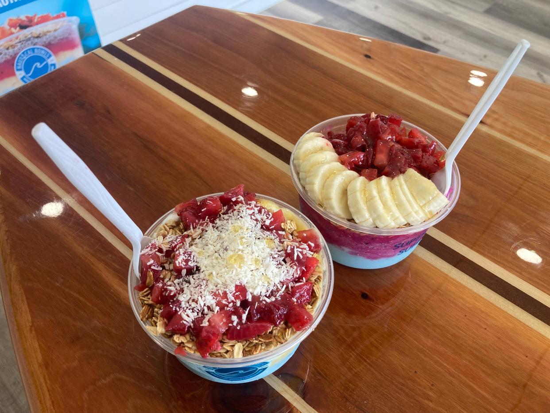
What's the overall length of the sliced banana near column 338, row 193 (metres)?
0.035 m
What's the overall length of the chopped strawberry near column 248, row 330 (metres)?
0.031 m
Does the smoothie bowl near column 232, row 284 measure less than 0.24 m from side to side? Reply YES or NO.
YES
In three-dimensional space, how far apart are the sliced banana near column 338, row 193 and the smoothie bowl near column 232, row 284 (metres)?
0.118 m
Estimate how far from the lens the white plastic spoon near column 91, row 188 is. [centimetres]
40.8 cm
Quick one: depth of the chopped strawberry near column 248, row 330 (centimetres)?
43.7 cm
